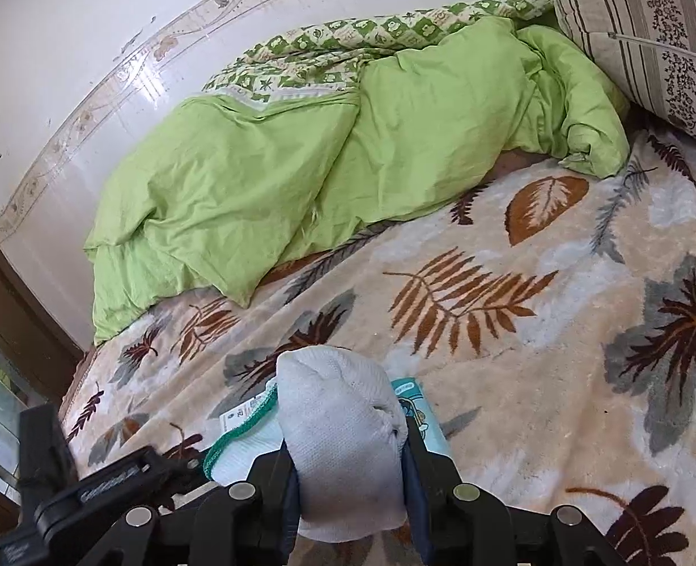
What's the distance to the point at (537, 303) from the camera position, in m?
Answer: 0.252 meters
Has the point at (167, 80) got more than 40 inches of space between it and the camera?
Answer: No
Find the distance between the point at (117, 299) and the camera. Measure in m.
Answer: 0.570 meters
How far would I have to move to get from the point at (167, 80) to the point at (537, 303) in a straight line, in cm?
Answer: 88.4 centimeters
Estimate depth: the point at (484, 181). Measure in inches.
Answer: 18.6 inches
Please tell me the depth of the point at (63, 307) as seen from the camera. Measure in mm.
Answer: 900 millimeters
